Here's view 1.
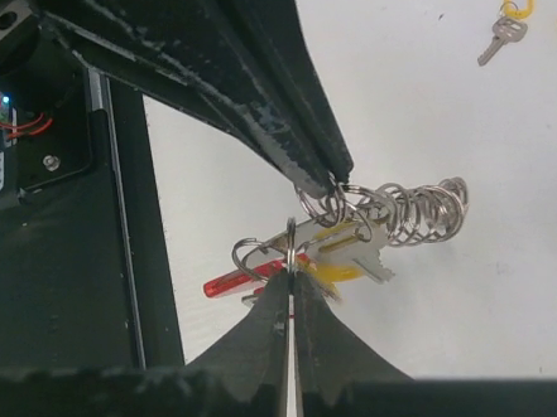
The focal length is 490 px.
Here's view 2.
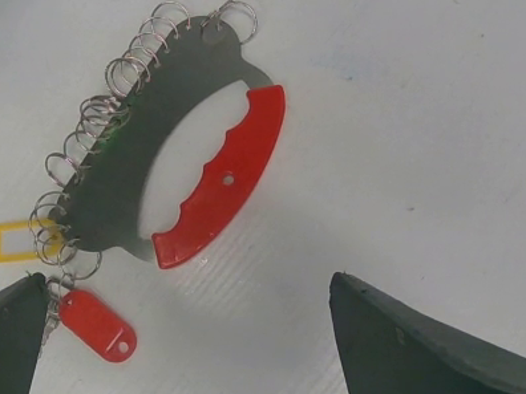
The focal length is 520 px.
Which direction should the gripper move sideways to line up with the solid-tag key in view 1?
right
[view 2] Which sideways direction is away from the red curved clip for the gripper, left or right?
left
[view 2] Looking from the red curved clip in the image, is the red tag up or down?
down
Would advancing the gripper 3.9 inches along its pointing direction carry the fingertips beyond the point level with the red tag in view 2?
yes
